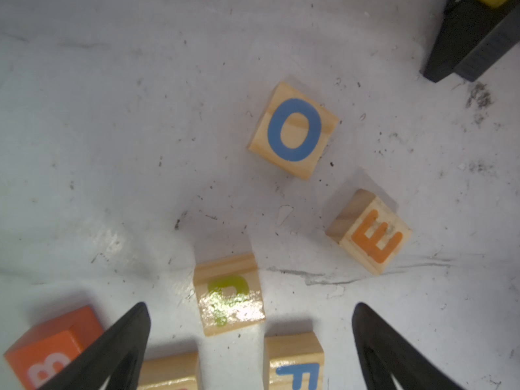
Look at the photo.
open gripper how much for the block near (297, 124)? No need to be exact. 3 centimeters
6 centimeters: is the cube near (227, 285) wider than that? Write 1 for yes and 0 for no. 0
What distance separates the block near (297, 124) from the camera? No need to be exact. 9 centimeters
Estimate how far from the lens the cube near (227, 285) is. No need to be exact. 10 centimeters
